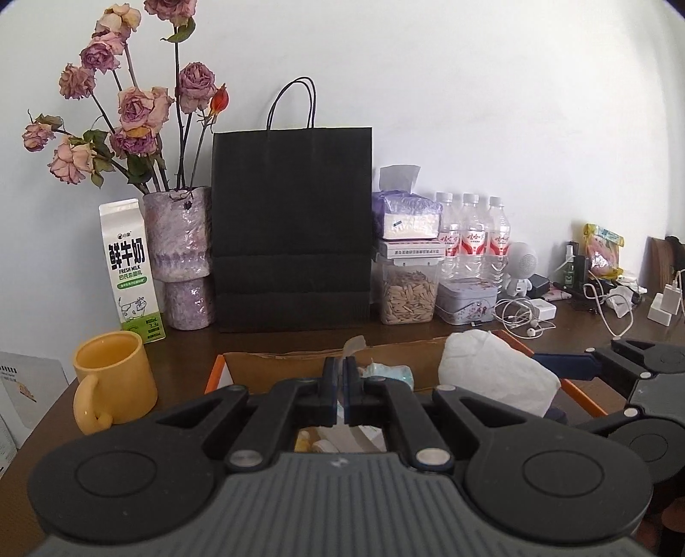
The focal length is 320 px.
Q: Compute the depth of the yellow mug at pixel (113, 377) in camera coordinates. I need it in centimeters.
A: Depth: 26.0 cm.
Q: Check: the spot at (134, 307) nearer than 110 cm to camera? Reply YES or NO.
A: YES
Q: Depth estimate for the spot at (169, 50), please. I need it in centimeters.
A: Roughly 43.8 cm from the viewpoint.
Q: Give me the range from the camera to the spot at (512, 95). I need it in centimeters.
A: I'd estimate 55.1 cm.
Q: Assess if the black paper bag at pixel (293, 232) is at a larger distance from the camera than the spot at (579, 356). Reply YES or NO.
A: YES
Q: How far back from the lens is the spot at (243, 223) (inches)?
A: Around 18.8 in.
